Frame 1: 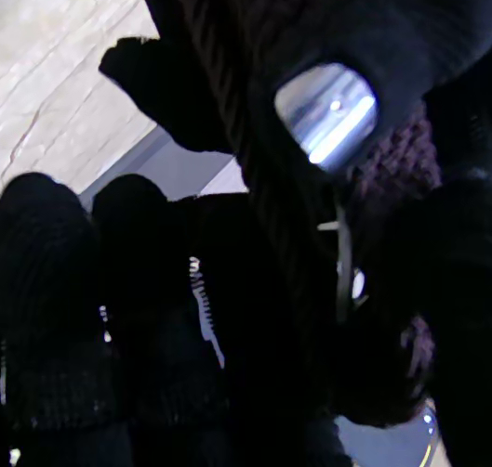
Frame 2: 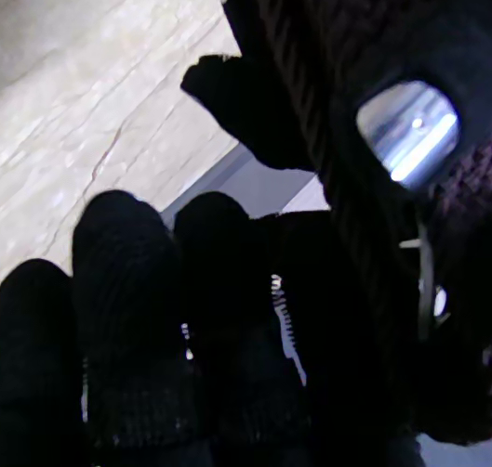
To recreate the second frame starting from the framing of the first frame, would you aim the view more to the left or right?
left
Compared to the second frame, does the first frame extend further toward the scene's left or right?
right
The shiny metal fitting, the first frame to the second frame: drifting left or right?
right
